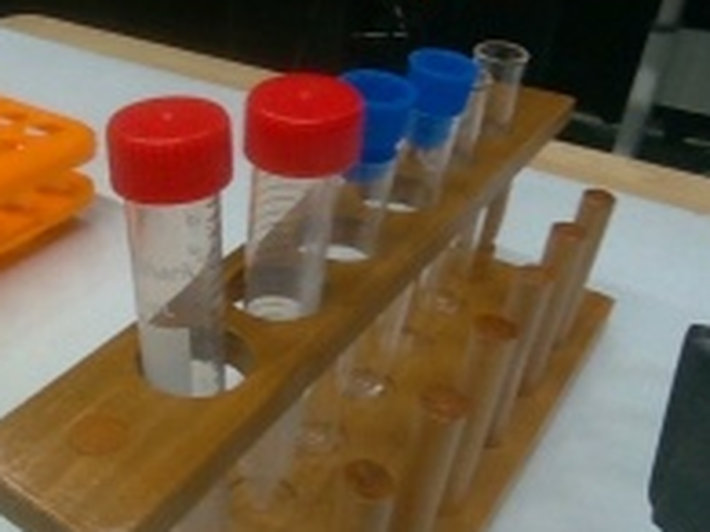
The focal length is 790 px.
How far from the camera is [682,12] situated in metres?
1.629

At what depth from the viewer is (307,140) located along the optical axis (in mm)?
136

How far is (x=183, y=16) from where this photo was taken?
5.444 feet

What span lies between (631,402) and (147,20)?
5.246 feet

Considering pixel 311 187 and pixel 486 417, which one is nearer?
pixel 311 187

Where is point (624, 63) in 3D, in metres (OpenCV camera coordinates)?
(0.637, -0.489, 2.134)

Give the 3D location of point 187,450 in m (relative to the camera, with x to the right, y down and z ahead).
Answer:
(-0.028, 0.031, 0.129)

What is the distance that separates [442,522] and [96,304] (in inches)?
6.40

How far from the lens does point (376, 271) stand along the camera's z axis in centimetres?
18.4

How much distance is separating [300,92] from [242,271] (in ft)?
0.164

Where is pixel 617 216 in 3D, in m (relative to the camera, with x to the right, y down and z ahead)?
(0.122, -0.023, 0.415)

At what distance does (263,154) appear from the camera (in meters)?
0.139

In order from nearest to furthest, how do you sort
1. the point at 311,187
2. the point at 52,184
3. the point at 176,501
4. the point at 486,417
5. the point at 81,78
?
the point at 176,501 → the point at 311,187 → the point at 486,417 → the point at 52,184 → the point at 81,78

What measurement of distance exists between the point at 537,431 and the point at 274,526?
0.089 metres

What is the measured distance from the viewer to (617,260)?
14.85 inches

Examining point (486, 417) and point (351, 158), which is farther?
point (486, 417)

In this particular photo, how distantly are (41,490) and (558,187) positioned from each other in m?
0.360

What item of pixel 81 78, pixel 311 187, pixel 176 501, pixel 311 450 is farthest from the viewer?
pixel 81 78

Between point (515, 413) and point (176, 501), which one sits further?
point (515, 413)

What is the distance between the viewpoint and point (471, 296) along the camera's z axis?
309mm

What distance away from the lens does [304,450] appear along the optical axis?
0.757 feet

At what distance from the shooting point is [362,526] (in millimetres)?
143

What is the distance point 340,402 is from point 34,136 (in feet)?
0.586
